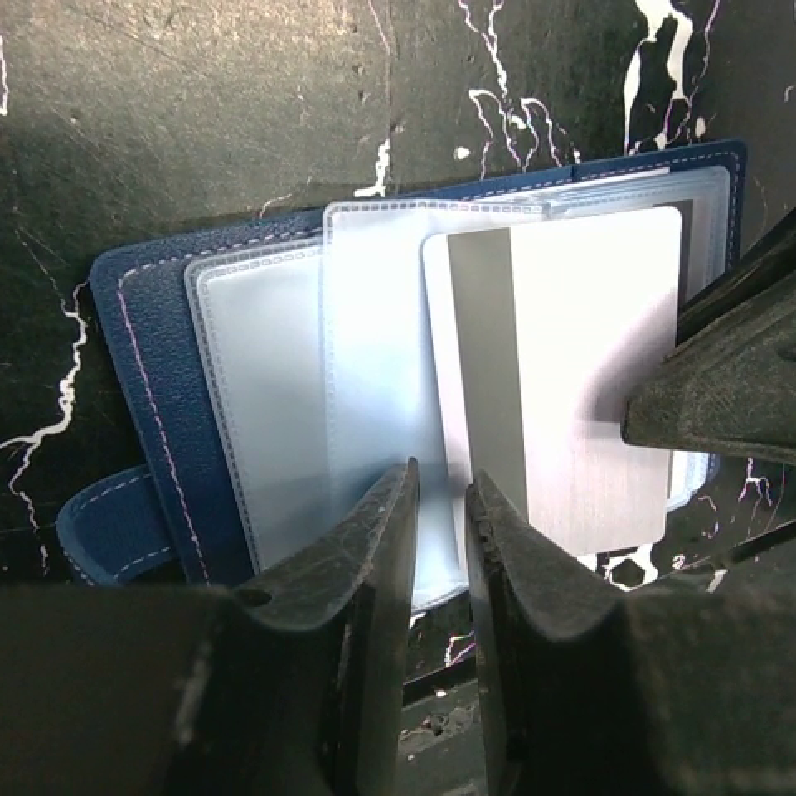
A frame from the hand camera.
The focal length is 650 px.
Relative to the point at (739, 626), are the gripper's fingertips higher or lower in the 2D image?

higher

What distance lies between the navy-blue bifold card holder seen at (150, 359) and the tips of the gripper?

67 mm

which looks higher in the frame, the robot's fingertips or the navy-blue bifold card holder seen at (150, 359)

the navy-blue bifold card holder seen at (150, 359)

